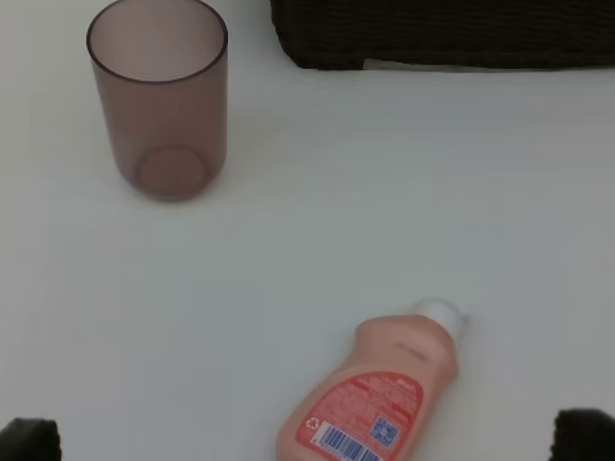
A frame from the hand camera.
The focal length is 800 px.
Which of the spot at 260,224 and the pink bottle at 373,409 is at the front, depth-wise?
the pink bottle at 373,409

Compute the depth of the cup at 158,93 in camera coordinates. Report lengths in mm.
383 mm

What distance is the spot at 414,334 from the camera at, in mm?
387 mm

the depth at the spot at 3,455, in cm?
10.4 cm

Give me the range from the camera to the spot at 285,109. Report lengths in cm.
51.3 cm

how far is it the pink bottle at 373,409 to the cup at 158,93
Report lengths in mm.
179 mm

